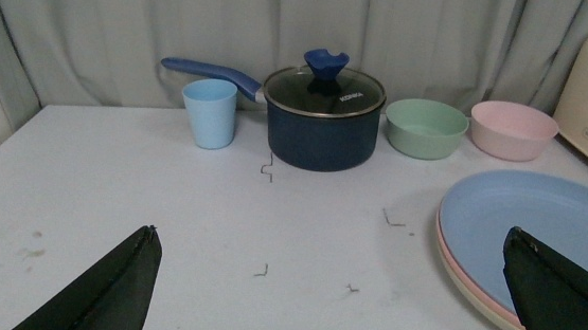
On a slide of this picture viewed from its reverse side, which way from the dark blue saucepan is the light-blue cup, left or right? right
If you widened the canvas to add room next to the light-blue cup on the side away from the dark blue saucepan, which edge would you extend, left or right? left
